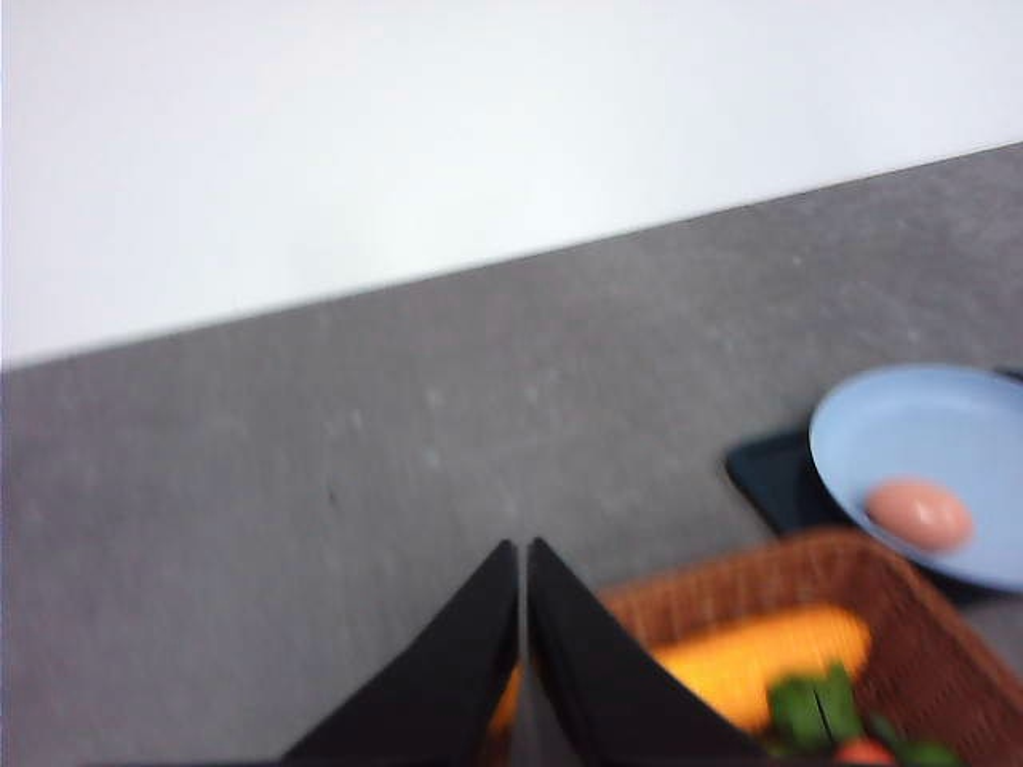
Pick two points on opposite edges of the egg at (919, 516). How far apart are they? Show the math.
Real span ≈ 4.3 cm
Edge pixels: (906, 542), (936, 483)
Span in pixels = sqrt((936 - 906)^2 + (542 - 483)^2) = 66 px
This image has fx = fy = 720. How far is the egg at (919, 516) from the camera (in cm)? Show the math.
Distance from the camera = focal length * real span / span in pixels = 720 * 4.3 / 66 = 46.9 cm
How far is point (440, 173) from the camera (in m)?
0.722
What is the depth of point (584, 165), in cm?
77.0
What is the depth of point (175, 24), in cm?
58.3
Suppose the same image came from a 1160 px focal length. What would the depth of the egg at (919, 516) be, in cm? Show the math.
Distance from the camera = focal length * real span / span in pixels = 1160 * 4.3 / 66 = 75.6 cm
